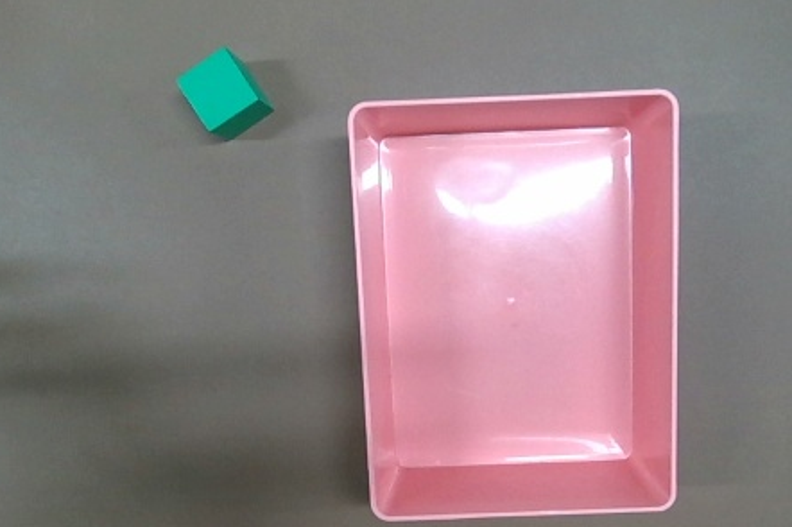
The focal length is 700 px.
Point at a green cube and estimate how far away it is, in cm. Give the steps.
Location: (221, 88)
Edge pixels: (196, 114), (251, 76)
Span in the image = √((251 − 196)² + (114 − 76)²) = 67 px
True span ≈ 5.4 cm
Distance = focal length × true span ÷ span in the image = 700 × 5.4 ÷ 67 = 56.4 cm
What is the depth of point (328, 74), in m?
0.599
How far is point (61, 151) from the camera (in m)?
0.612
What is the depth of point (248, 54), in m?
0.597
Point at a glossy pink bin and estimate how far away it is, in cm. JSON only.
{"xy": [515, 219], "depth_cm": 61.4}
